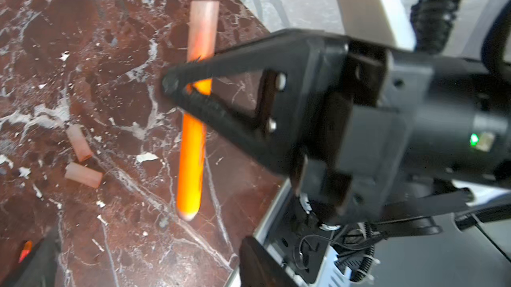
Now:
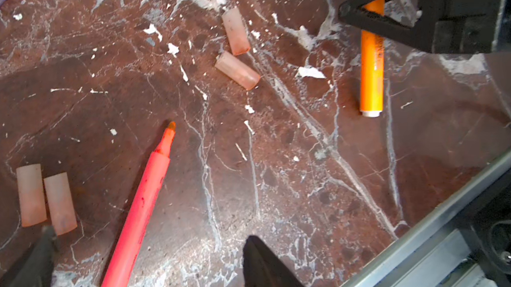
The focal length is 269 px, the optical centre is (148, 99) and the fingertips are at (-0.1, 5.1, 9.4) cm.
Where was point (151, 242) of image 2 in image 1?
out of view
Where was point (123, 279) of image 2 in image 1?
out of view
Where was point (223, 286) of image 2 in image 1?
out of view
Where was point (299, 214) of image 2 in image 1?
[155, 281]
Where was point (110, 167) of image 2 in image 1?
out of view
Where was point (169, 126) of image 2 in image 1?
[25, 247]
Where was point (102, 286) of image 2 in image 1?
out of view
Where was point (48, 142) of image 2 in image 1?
out of view
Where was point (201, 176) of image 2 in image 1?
[63, 283]
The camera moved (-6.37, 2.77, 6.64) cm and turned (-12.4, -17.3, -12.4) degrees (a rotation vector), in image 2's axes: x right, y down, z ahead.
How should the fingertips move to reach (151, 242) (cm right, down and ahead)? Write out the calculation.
In image 1: out of view, so can't triangulate
Depth by eye ~ 19.6 cm
Right of the camera ~ 0.2 cm
Down from the camera ~ 9.7 cm
Offset = (right, down, depth) - fingertips = (0.2, 9.7, 19.6) - (-0.1, 5.1, 9.4) = (0.3, 4.6, 10.2) cm
Between the fingers? no
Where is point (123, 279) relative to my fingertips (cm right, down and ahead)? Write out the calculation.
In image 1: out of view, so can't triangulate
Depth by eye ~ 17.6 cm
Right of the camera ~ -1.6 cm
Down from the camera ~ 11.0 cm
Offset = (right, down, depth) - fingertips = (-1.6, 11.0, 17.6) - (-0.1, 5.1, 9.4) = (-1.5, 5.9, 8.2) cm
Between the fingers? no
